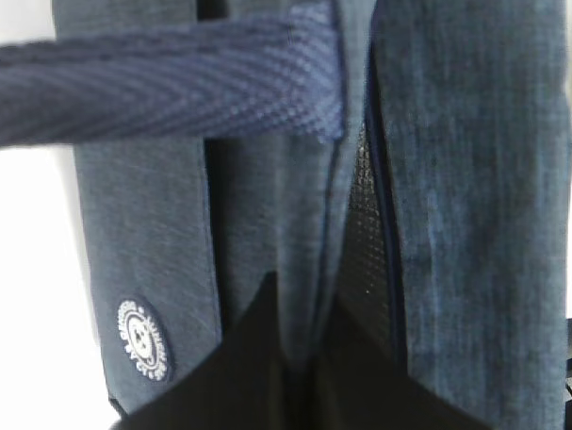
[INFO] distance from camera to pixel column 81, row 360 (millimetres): 301
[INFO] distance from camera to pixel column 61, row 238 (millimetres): 283
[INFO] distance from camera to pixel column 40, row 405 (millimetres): 298
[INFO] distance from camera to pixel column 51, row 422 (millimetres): 302
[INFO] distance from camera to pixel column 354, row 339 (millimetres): 88
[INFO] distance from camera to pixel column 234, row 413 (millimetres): 62
